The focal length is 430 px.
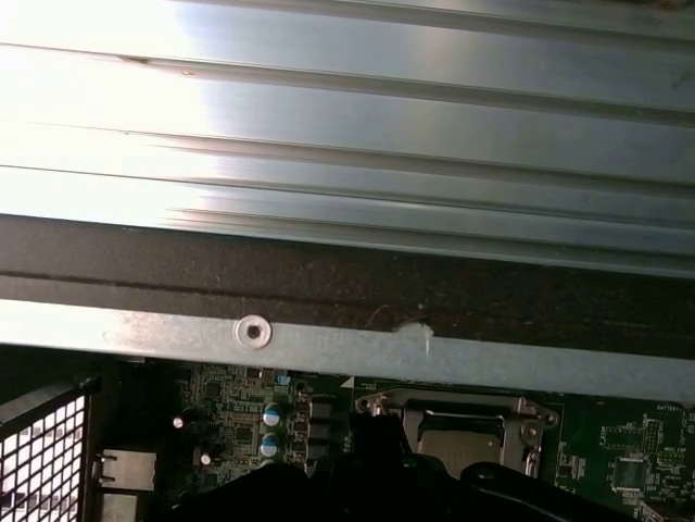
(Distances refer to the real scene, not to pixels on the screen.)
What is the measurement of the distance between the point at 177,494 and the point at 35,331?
18.6 cm

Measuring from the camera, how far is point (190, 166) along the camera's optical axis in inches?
9.61

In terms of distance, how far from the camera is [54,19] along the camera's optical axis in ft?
0.734

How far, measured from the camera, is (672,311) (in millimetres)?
62

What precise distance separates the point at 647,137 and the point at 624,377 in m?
0.238

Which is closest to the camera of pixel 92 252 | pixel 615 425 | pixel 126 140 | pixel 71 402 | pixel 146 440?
pixel 92 252

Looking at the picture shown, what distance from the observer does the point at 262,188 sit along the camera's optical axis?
248mm

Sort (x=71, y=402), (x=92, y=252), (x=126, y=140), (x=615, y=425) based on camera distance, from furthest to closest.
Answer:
1. (x=126, y=140)
2. (x=615, y=425)
3. (x=71, y=402)
4. (x=92, y=252)

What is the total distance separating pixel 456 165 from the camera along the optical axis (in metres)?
0.247

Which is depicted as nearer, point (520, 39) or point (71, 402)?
point (71, 402)

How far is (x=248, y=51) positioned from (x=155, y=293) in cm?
20.8

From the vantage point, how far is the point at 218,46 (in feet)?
0.750

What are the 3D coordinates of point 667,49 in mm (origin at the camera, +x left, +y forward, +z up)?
(-175, 232, 118)

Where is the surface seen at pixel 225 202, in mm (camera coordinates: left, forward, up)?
(71, 248, 37)

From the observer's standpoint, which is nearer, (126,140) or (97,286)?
(97,286)

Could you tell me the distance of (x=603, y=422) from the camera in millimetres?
217

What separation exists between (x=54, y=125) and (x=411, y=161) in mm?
199

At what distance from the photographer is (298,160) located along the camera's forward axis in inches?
9.65

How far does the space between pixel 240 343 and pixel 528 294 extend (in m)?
0.042

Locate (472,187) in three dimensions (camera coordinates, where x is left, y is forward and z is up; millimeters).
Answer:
(-73, 250, 46)

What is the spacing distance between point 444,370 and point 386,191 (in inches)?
7.75

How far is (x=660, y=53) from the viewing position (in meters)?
0.232
